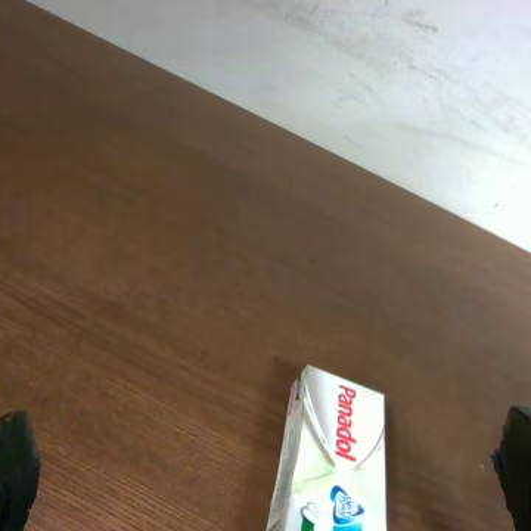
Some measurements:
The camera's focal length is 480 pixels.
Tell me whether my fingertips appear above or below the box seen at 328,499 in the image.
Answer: The fingertips appear above the box seen at 328,499 in the image.
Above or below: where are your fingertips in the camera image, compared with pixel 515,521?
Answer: The fingertips appear above pixel 515,521 in the camera image.
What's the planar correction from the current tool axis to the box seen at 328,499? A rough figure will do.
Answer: The alignment correction needed for the box seen at 328,499 in the tool frame is 3 cm to the right and 12 cm down.
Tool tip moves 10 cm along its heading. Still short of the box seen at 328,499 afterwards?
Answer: No
